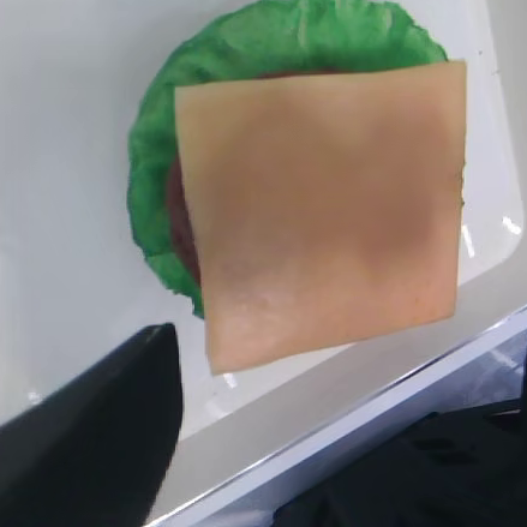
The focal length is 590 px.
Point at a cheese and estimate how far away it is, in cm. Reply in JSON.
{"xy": [322, 179], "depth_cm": 17.1}
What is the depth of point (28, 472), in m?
0.068
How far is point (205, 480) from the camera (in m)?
0.226
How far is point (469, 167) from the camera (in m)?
0.248
